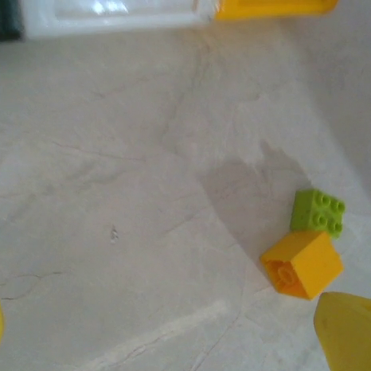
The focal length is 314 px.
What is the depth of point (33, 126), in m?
0.19
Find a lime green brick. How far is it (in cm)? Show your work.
Pixel: (319, 211)
Opposite edges: (293, 207), (342, 217)
Apparent size = √((342 - 293)² + (217 - 207)²) = 50 px
Actual size ≈ 3.7 cm
Depth = focal length · actual size / apparent size = 314 · 3.7 / 50 = 23.2 cm
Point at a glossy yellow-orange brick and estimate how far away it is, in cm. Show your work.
Pixel: (302, 263)
Opposite edges: (274, 287), (331, 242)
Apparent size = √((331 - 274)² + (287 - 242)²) = 73 px
Actual size ≈ 5.1 cm
Depth = focal length · actual size / apparent size = 314 · 5.1 / 73 = 21.9 cm
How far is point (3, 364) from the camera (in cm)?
16.5
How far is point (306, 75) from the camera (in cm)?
27.4
